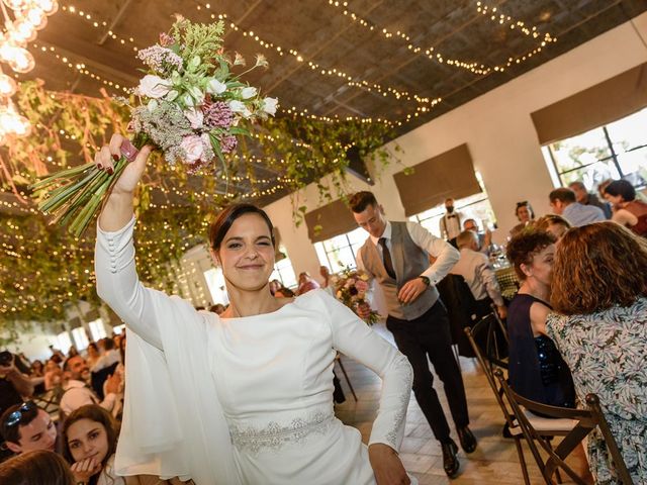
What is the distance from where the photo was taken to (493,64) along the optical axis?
718 cm

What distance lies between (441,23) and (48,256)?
7.53 metres

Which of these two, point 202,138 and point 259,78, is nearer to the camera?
point 202,138

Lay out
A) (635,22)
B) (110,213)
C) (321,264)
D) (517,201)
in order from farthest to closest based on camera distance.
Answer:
(321,264), (517,201), (635,22), (110,213)

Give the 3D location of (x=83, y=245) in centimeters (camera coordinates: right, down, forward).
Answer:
(-622, 7, 1134)

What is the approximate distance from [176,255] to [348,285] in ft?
24.6

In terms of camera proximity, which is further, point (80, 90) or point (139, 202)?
point (80, 90)

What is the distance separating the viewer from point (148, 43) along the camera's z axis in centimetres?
562

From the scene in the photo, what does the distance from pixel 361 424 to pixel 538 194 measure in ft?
18.0

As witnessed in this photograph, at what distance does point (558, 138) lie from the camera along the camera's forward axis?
7.18m

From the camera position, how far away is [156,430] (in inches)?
50.9

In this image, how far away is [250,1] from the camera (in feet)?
16.8

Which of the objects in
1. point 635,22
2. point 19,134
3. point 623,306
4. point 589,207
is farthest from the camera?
point 635,22

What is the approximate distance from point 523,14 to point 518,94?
179 cm

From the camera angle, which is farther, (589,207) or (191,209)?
(191,209)

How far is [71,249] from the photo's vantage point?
26.1 feet

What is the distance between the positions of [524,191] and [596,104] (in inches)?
67.9

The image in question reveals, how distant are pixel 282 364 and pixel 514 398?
0.98 metres

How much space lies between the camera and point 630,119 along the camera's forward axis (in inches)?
267

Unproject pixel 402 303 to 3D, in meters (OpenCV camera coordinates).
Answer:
(0.52, 0.40, 2.87)

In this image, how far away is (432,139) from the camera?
8.67m

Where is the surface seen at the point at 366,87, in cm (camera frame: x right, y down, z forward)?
(71, -257, 725)

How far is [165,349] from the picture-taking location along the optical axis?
49.7 inches
